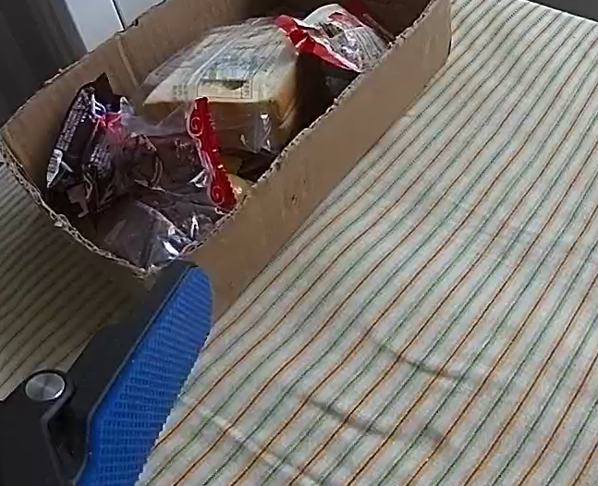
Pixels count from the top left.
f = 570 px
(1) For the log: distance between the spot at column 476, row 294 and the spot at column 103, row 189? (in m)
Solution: 0.211 metres.
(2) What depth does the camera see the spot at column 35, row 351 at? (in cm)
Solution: 31.8 centimetres.
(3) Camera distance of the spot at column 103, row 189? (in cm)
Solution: 31.1 centimetres.
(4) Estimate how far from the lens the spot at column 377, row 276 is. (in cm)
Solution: 30.6 centimetres.
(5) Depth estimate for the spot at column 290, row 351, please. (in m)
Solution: 0.293 metres.
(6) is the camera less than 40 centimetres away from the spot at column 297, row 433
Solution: Yes.
